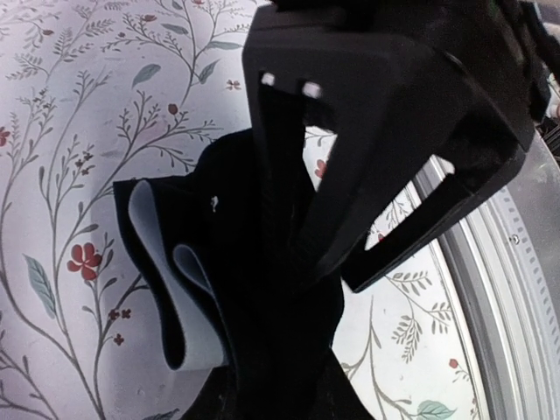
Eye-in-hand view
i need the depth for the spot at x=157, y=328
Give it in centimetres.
10.0 centimetres.
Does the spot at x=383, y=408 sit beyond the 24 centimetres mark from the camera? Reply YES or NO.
NO
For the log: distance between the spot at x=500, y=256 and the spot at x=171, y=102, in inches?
10.5 inches
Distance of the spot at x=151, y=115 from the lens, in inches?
About 5.7 inches from the camera.
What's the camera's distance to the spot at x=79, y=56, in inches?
5.7 inches.
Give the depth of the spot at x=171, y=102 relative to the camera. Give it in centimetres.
Somewhere near 15.3 centimetres.
